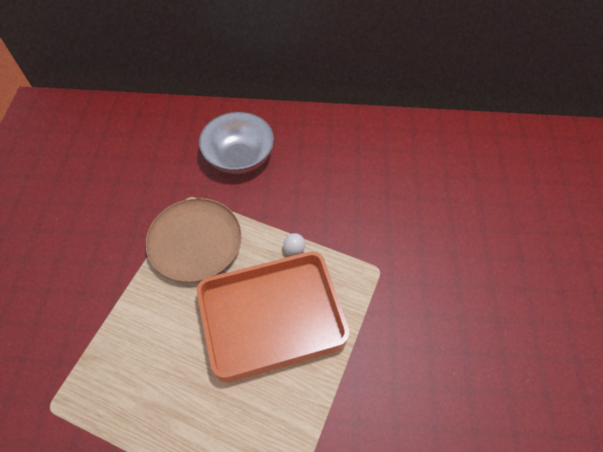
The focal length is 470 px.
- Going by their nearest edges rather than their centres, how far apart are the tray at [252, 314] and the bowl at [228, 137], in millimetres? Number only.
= 183
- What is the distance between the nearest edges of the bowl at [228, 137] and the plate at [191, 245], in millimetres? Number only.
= 57
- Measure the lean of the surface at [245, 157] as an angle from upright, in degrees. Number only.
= 90
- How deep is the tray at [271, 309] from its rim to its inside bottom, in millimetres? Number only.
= 27
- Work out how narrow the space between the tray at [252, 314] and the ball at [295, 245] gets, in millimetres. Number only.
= 8
